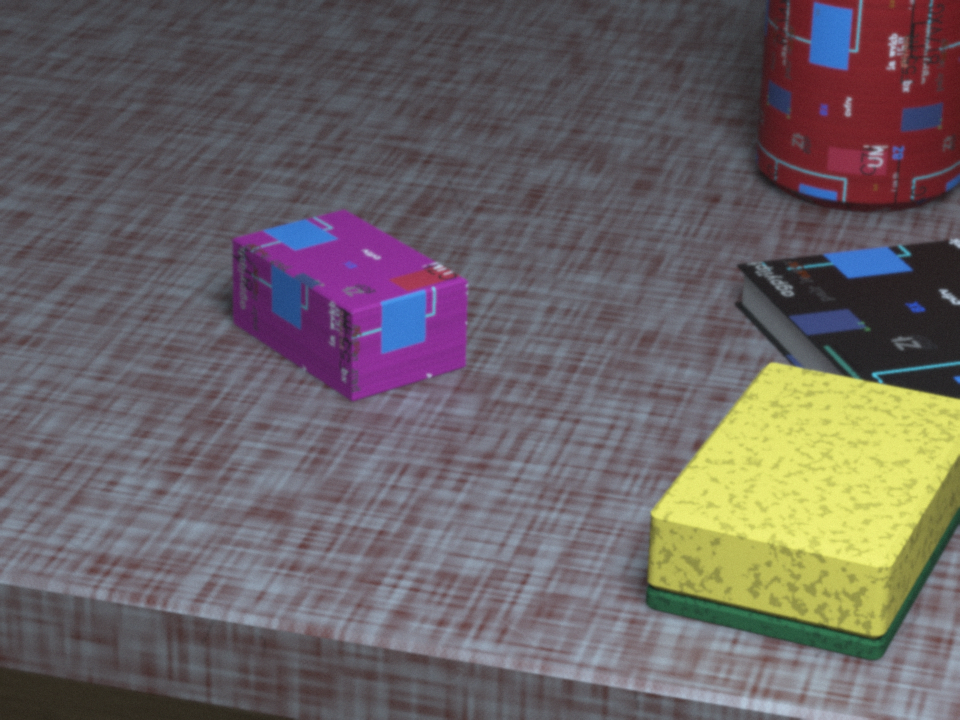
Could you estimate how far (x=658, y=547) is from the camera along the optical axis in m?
0.749

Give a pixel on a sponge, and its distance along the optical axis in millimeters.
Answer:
[811, 512], 746 millimeters

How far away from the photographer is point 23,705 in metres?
1.860

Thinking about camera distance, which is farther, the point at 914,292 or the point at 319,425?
the point at 914,292

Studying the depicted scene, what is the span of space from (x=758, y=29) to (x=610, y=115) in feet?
0.388

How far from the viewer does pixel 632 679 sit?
2.388 ft

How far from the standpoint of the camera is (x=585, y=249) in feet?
3.175

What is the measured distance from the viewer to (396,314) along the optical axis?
33.82 inches

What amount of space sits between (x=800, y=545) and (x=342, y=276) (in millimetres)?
197

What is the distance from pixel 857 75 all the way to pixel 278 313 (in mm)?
224

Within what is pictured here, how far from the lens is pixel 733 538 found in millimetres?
739

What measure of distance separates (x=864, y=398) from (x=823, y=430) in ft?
0.079

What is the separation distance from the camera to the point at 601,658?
73.6 cm

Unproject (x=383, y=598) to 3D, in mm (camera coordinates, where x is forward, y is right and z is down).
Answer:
(760, -25, 62)

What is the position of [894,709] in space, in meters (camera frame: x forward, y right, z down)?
(0.718, 0.102, 0.086)

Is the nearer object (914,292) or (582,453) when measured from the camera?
(582,453)

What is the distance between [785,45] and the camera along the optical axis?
0.988 metres

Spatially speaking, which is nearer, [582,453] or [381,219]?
[582,453]
